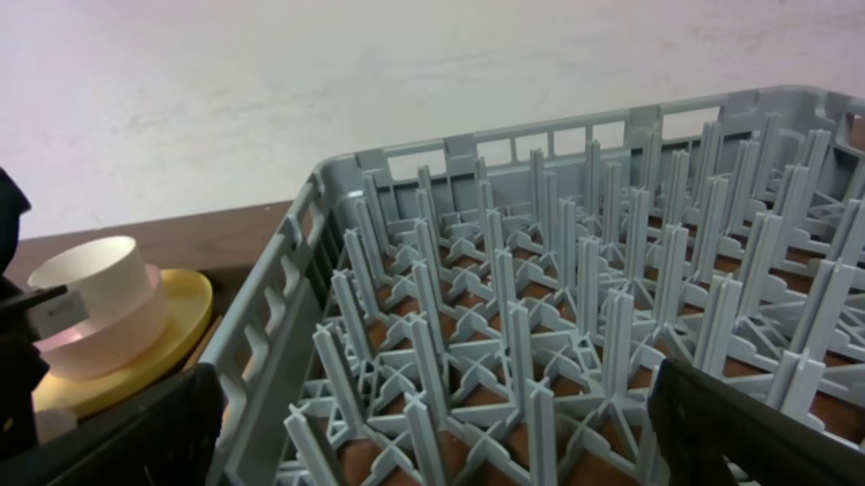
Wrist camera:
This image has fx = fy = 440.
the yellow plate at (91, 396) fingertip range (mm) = 356
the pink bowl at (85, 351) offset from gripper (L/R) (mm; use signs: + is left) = 272
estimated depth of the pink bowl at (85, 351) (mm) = 343
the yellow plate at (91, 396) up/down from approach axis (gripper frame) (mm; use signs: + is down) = 173
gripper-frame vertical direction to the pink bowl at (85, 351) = down
